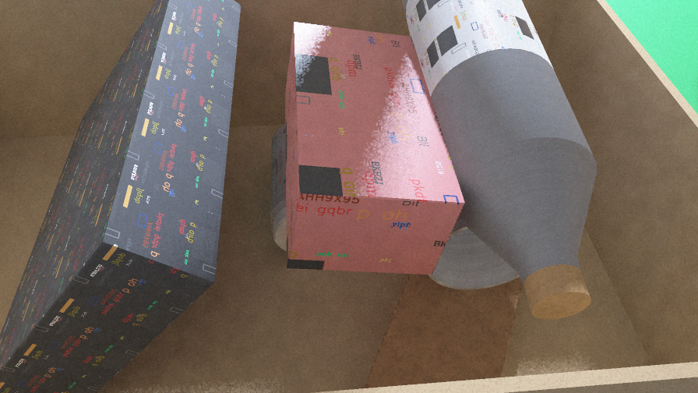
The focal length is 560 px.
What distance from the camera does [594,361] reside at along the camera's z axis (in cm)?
43.2

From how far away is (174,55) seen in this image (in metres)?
0.388

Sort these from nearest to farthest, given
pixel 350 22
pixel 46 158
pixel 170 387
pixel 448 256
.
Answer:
pixel 170 387, pixel 448 256, pixel 350 22, pixel 46 158

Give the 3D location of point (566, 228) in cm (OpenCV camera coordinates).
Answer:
(11.5, 1.7, 29.8)

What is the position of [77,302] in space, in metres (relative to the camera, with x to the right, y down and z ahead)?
(-0.142, 0.055, 0.296)

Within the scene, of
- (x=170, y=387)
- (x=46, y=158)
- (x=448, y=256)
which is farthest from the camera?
(x=46, y=158)

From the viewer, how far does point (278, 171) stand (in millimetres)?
498

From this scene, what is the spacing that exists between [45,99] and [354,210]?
1.400 ft

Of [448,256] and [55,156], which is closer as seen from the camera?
[448,256]

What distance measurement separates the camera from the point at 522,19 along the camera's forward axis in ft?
1.258

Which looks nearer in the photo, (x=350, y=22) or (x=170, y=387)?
(x=170, y=387)

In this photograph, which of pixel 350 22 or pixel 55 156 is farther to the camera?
pixel 55 156

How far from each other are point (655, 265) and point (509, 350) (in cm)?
12.4

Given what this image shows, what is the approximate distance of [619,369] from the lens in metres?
0.248

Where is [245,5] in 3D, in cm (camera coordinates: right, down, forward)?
(-9.5, -17.6, 52.0)

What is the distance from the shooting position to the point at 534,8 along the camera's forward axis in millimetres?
548

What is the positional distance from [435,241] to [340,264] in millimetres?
58

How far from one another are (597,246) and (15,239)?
0.524 metres

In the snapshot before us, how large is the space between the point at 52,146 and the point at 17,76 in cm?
8.0

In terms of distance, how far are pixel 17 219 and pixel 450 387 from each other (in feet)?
1.506

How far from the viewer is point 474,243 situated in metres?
0.465

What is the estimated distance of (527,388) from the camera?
0.795 feet

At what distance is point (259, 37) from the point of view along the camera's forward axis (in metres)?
0.545
